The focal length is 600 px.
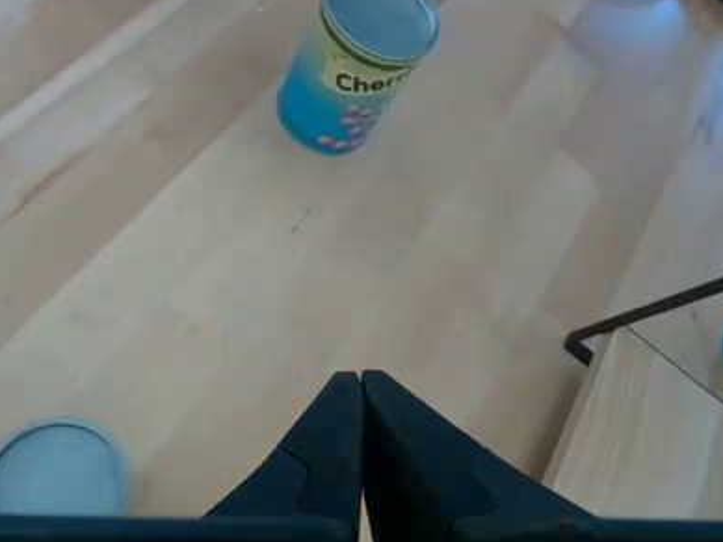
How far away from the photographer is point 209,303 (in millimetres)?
336

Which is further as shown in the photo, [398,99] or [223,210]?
[398,99]

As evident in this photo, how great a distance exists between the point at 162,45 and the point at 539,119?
0.949 feet

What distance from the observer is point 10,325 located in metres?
0.290

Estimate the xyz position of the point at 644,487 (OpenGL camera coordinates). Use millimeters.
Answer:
(161, -124, -357)

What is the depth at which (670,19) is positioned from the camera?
0.603 m

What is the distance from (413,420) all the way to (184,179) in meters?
0.305

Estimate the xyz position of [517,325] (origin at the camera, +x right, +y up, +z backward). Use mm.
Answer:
(103, -37, -415)

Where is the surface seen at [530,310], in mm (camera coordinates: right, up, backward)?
(114, -28, -424)

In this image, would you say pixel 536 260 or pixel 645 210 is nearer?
pixel 536 260

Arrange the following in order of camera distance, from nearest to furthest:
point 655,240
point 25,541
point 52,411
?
point 25,541, point 52,411, point 655,240

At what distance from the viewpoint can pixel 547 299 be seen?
1.420 feet

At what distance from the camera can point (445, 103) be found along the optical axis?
1.500 feet

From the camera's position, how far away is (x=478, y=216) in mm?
434

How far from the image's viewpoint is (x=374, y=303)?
1.240 ft

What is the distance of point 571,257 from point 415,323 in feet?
0.472

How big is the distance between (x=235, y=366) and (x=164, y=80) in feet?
0.614

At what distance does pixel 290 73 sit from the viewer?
0.370m

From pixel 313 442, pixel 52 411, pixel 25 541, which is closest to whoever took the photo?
pixel 25 541

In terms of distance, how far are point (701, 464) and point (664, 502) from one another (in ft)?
0.130

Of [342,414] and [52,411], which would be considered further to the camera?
[52,411]

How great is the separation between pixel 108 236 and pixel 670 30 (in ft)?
1.791

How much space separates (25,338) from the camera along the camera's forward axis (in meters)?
0.291
